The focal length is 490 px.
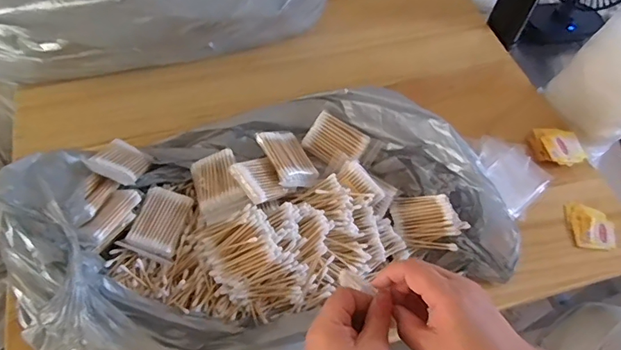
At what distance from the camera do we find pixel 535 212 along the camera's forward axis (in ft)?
2.147

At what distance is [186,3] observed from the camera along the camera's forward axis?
0.500 metres

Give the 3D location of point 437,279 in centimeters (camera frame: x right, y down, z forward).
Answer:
(9.9, 8.1, 37.7)

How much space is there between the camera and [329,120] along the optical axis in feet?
2.041

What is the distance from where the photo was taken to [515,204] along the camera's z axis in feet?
2.093

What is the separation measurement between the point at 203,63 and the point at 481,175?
43.3 centimetres

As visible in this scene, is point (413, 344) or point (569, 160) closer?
point (413, 344)

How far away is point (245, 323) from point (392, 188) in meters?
0.237

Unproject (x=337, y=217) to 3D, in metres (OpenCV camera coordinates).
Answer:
(0.031, 0.049, 0.561)

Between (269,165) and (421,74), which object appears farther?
(421,74)

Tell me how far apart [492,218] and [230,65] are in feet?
1.448

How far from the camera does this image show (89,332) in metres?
0.437

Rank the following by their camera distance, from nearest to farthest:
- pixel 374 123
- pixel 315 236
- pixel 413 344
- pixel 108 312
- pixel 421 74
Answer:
1. pixel 413 344
2. pixel 108 312
3. pixel 315 236
4. pixel 374 123
5. pixel 421 74

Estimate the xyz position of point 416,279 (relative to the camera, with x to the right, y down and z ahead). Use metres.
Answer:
(0.084, 0.082, 0.383)

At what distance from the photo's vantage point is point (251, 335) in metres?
0.491

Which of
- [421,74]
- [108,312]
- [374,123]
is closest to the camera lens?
[108,312]

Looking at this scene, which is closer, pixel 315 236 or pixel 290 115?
pixel 315 236

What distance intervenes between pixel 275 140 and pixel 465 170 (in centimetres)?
23.1

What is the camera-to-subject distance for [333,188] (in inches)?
22.55

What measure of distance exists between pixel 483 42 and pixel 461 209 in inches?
14.84

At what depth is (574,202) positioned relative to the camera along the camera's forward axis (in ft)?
2.213

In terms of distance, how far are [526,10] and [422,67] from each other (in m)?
0.269

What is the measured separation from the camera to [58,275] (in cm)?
45.5
